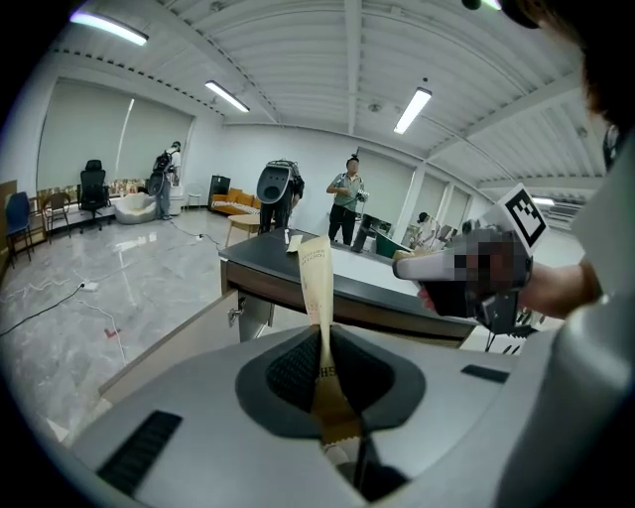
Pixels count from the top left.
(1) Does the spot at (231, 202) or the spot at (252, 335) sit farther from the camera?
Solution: spot at (231, 202)
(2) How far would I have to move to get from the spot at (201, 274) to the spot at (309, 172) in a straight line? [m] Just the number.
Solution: 3.25
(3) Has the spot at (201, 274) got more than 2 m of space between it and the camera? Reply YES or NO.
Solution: NO.
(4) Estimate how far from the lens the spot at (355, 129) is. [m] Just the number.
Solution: 2.88
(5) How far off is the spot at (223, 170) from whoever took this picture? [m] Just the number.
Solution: 3.62
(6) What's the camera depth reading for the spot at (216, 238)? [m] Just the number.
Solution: 2.17
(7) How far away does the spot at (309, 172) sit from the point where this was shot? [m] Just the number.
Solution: 3.47
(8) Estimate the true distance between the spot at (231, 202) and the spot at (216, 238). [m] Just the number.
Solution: 1.82
